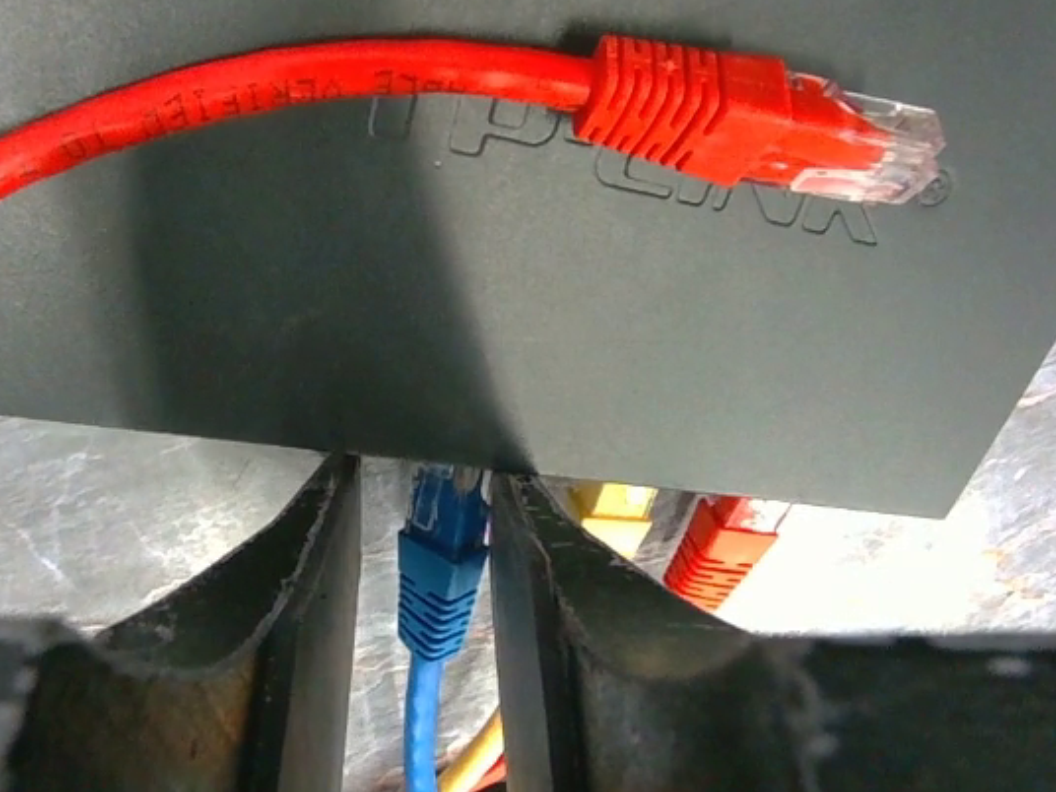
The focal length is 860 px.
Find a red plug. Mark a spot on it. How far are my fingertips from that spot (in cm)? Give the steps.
Where the fingertips would meet: at (423, 471), depth ≈ 14.9 cm
Red plug: at (714, 115), depth ≈ 10.0 cm
Ahead = object depth - fingertip depth = 10.0 - 14.9 = -4.9 cm
Right of the fingertips ≈ 3.5 cm
Down from the fingertips ≈ -4.8 cm
Distance = √(ahead² + right² + down²) = √((-4.9)² + 3.5² + (-4.8)²) = 7.7 cm
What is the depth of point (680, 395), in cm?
12.9
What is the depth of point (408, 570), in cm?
14.4
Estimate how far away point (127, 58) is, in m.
0.098
